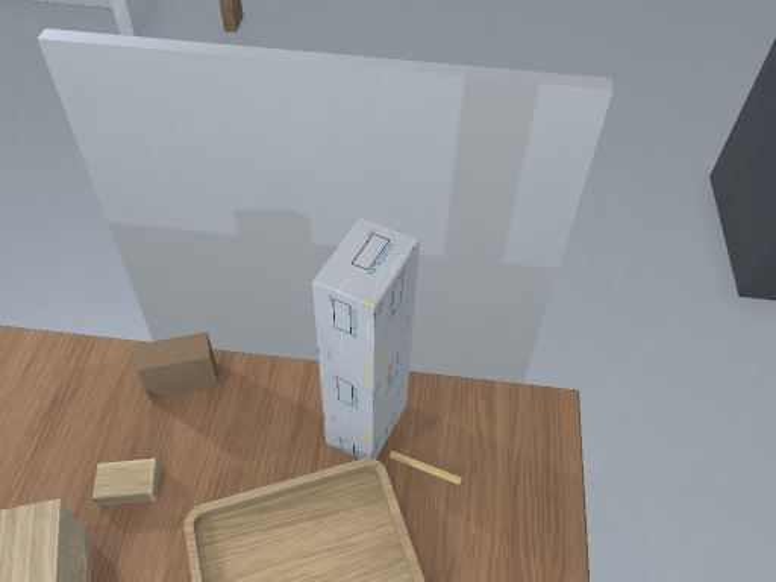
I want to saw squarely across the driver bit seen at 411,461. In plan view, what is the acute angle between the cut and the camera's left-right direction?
69°

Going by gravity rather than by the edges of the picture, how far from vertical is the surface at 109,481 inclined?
90°

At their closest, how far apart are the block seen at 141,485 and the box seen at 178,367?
70 millimeters

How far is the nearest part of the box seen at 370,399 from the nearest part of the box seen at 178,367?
121 millimeters

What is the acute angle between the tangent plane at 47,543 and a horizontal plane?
0°

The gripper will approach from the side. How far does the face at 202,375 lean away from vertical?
0°

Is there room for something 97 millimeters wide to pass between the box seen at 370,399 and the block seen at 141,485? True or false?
true

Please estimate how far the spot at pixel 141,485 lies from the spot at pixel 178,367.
106 millimeters

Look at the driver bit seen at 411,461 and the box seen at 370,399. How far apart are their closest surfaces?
10 millimeters

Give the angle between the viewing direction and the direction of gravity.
40°

